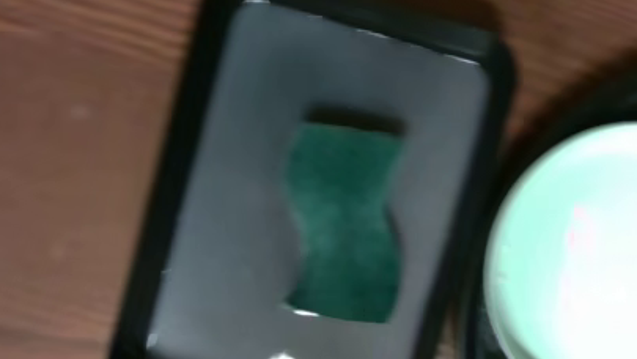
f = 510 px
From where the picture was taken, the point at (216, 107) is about 34.1 cm away.
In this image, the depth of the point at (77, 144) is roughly 35.4 cm.
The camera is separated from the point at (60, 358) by 35.6 cm.
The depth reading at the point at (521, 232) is 31.2 cm.
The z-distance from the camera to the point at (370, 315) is 30.2 cm.
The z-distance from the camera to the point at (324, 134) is 30.3 cm.
